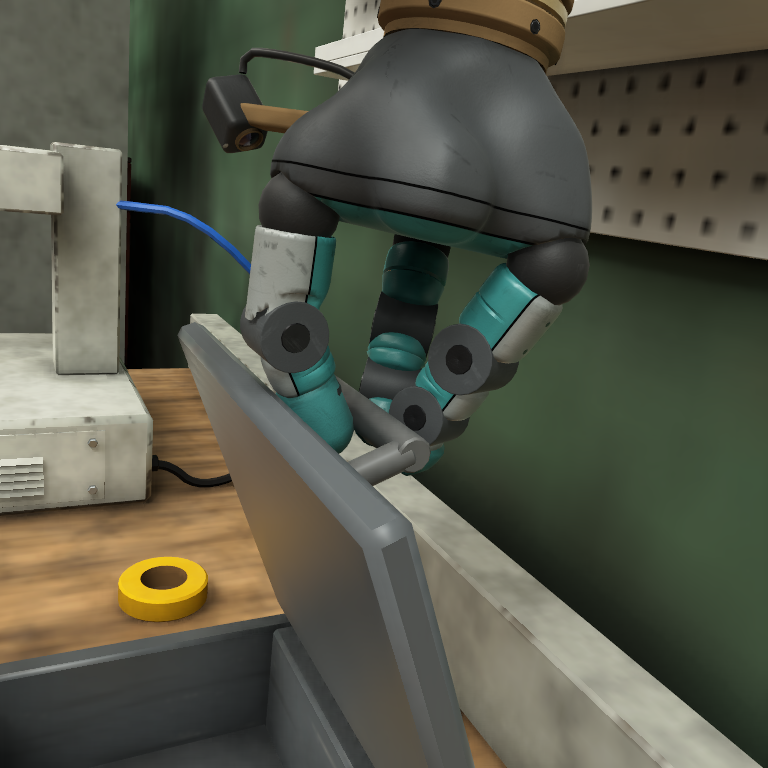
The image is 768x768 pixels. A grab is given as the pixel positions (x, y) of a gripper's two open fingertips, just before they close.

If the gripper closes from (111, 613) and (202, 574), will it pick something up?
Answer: Yes

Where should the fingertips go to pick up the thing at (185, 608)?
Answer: [[105, 597], [218, 592]]

